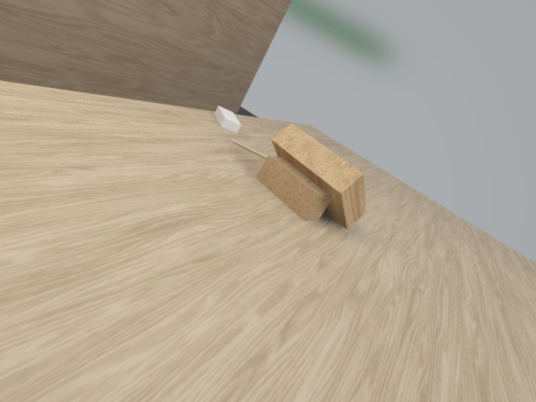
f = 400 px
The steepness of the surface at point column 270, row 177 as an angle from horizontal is 90 deg.
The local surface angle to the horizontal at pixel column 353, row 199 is 90 deg.
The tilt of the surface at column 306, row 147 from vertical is 36 deg.
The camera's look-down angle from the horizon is 19 deg.
